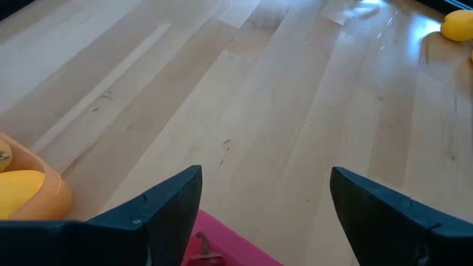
- How much space is there between your fingertips and the yellow lemon seen at (20, 182) (centimetres)?
= 18
